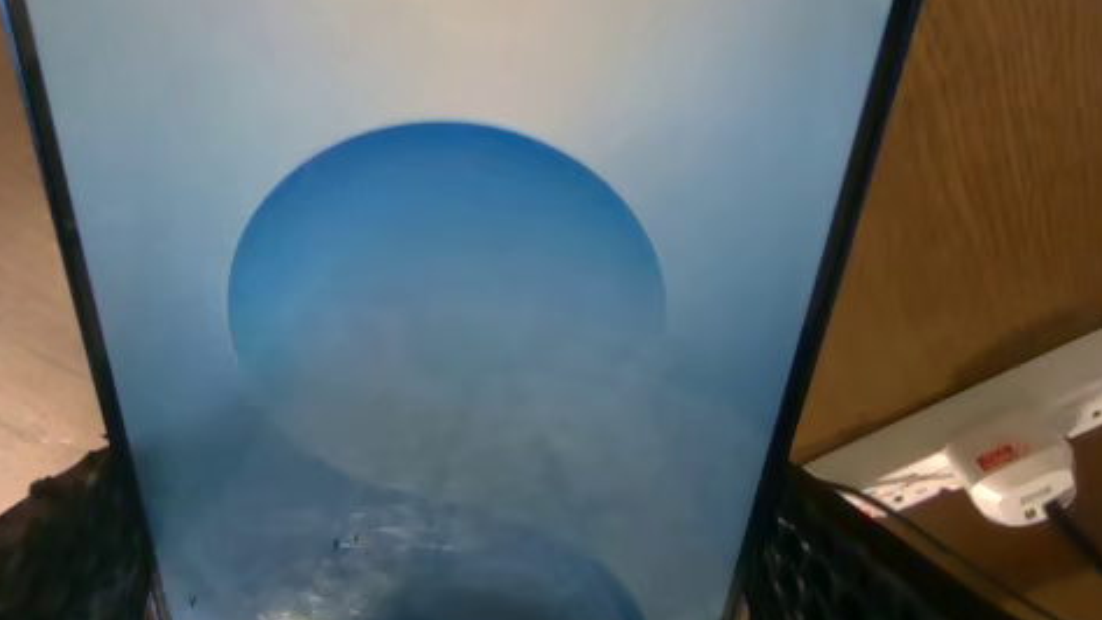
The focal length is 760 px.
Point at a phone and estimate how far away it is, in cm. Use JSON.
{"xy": [457, 61], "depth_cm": 6.3}
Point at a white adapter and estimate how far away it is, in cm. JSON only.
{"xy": [982, 441], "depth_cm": 38.2}
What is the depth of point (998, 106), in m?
0.278
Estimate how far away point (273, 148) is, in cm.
6.6
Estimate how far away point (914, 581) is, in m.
0.069
